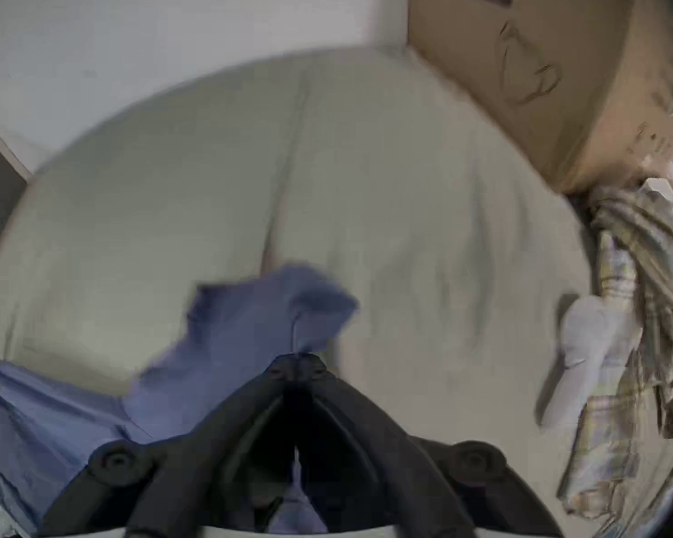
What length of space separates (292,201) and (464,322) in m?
0.202

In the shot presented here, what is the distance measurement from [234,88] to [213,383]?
1.776ft

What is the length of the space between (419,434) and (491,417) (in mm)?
62

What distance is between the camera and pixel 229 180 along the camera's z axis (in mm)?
279

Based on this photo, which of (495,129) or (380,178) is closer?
(380,178)

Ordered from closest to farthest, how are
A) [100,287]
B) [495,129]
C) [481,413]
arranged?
[481,413] → [100,287] → [495,129]

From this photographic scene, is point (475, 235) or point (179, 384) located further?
point (475, 235)

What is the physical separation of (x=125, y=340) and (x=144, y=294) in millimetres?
54

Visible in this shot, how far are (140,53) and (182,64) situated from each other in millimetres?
131

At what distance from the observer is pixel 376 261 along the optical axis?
0.737 feet

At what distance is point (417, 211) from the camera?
0.811 ft

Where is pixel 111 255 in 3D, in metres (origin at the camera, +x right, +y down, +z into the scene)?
(-0.281, -0.012, 0.238)

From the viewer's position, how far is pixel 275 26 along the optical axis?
1.427ft

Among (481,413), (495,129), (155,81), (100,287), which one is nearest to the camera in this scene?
(481,413)

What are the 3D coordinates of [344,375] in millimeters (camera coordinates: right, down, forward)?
(8, 80, 184)

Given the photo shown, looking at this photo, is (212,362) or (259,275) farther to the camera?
(259,275)

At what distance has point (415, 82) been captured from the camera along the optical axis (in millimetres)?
388

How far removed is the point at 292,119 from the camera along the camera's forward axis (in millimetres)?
331

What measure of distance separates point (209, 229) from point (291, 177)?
109 millimetres

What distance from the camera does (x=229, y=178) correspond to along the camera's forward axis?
0.280m

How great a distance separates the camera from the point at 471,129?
31.5 centimetres

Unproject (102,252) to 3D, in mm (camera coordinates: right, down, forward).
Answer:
(-307, -17, 242)

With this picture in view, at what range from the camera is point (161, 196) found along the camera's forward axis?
0.909ft
